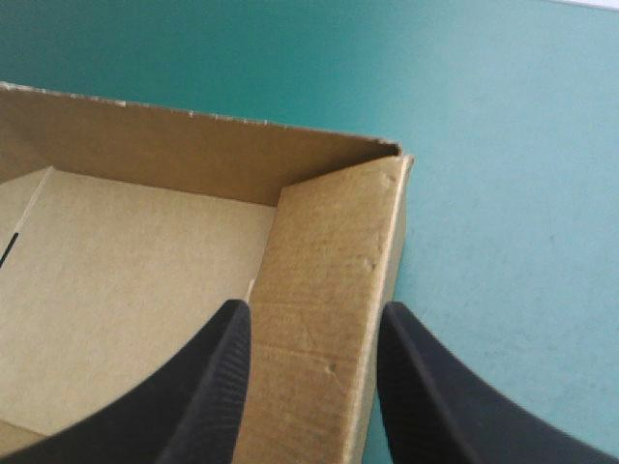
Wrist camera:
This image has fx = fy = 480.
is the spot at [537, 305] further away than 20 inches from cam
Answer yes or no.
no

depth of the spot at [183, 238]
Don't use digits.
thirteen inches

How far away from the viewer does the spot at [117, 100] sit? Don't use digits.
sixteen inches

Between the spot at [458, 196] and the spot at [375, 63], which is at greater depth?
the spot at [375, 63]

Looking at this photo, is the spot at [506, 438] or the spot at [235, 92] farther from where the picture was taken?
the spot at [235, 92]

